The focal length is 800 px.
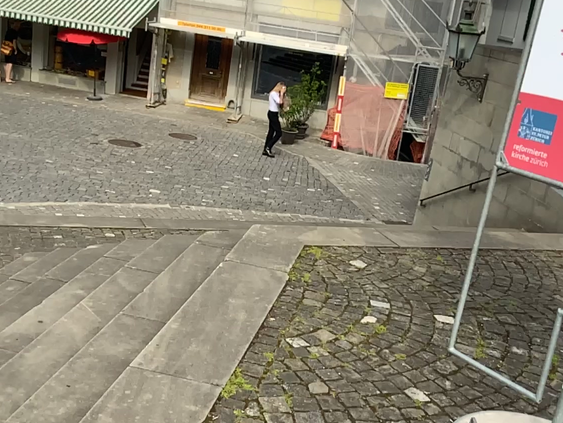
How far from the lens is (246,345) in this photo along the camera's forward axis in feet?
10.4

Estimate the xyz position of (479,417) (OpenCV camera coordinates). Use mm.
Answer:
(677, 704, 2746)

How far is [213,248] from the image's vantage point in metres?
4.74

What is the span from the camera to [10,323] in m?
4.30

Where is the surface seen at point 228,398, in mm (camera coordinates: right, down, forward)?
(-186, 648, 2762)

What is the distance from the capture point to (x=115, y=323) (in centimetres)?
369

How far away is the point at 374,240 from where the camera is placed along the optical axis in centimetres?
494

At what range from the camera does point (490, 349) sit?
3554 millimetres

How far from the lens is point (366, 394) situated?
2983 millimetres

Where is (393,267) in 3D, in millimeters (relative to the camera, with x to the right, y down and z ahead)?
(623, 310, 4479)

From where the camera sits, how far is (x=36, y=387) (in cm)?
315

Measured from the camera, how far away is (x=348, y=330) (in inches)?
139
